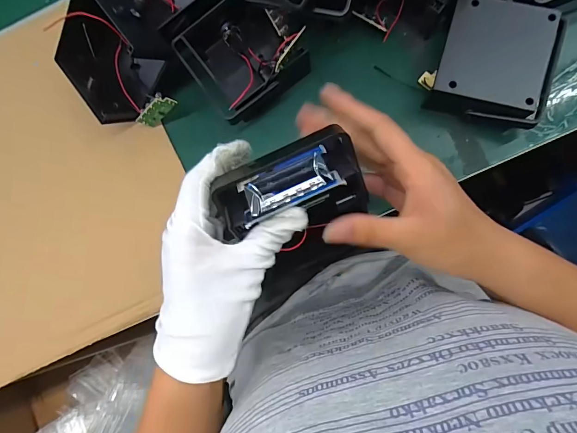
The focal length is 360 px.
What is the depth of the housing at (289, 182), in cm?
23.5
